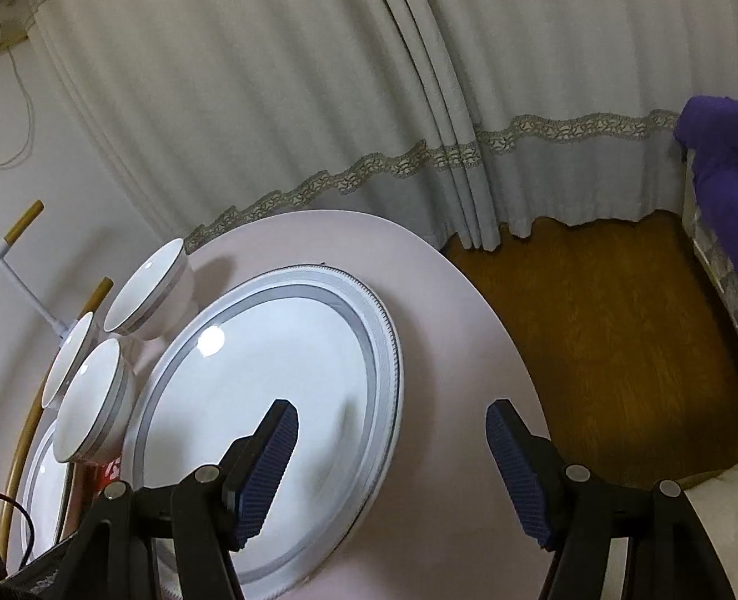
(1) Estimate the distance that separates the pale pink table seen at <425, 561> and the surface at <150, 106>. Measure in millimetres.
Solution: 1417 mm
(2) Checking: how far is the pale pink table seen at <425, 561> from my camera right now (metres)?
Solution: 0.097 m
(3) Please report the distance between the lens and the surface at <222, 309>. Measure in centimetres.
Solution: 22.0 cm
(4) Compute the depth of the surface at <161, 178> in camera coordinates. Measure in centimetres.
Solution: 115.4 cm
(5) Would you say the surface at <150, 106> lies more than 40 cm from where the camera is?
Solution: yep
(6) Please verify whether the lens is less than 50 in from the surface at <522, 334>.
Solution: yep
